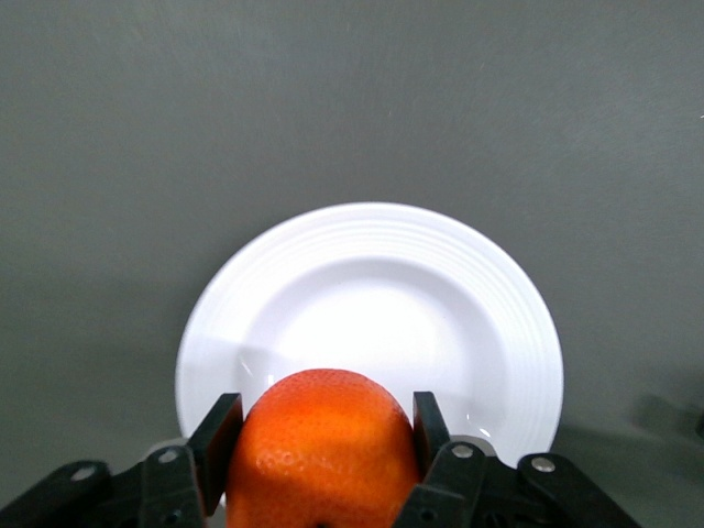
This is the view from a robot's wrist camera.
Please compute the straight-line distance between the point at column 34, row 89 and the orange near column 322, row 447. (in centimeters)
26.4 cm
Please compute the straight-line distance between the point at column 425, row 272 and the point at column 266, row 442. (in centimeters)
14.6 cm
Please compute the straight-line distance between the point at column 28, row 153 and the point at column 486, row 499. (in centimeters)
29.7 cm
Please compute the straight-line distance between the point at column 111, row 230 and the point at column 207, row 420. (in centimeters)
17.5 cm
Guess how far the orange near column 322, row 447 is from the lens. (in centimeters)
12.0 cm
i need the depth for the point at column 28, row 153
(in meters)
0.250 m
